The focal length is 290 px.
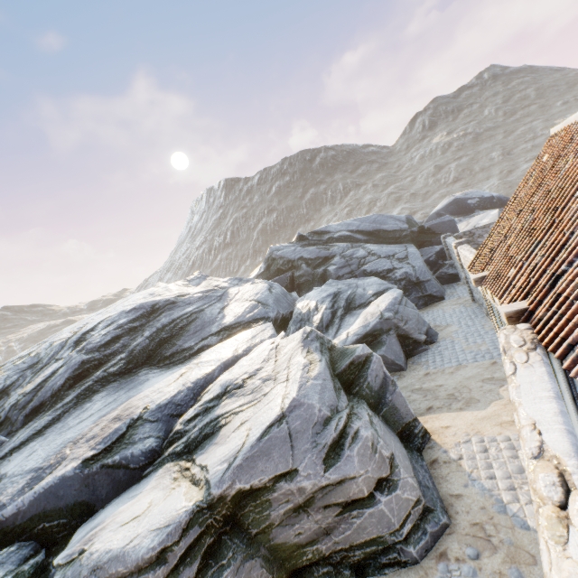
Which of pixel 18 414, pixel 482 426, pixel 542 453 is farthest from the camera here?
pixel 18 414

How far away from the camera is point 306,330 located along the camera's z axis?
769 cm

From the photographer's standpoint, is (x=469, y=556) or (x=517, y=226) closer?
(x=469, y=556)

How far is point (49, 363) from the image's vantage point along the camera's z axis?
13102mm

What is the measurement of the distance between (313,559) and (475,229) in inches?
809

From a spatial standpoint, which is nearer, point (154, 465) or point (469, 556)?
point (469, 556)

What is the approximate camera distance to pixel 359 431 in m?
4.90

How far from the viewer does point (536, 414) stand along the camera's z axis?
2896mm

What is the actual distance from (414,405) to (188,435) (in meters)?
6.35

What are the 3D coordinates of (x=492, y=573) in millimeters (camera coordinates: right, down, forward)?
(2965, 4135, 4207)

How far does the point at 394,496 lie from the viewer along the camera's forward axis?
4672 mm

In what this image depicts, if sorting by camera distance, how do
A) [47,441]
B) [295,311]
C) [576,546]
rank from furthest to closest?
[295,311], [47,441], [576,546]

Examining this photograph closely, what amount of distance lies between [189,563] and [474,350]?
10.2 metres

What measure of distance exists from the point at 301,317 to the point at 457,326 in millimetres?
7112

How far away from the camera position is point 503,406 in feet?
23.7

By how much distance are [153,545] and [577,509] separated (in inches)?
191

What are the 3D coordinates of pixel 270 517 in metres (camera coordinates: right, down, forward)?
(-0.29, 3.59, 4.54)

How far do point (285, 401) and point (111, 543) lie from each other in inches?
137

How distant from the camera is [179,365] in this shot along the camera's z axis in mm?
11695

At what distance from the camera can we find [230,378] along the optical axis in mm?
7359

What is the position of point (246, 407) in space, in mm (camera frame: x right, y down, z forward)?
(-923, 2556, 6219)

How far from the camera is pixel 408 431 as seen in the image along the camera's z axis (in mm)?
7062
